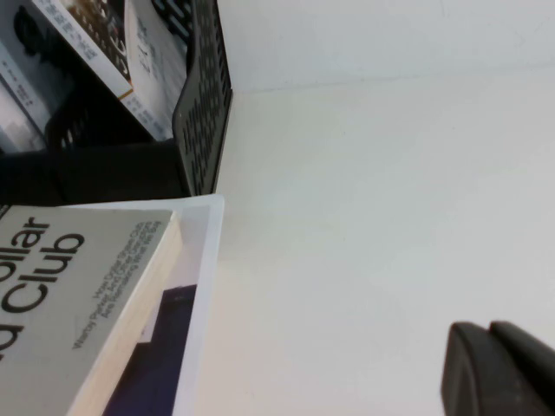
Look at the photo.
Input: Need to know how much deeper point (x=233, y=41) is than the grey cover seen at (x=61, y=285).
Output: approximately 28.6 cm
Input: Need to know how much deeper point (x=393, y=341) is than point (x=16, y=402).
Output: approximately 9.0 cm
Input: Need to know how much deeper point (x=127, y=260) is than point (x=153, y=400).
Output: approximately 4.0 cm
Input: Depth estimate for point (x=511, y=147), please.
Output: approximately 45.3 cm
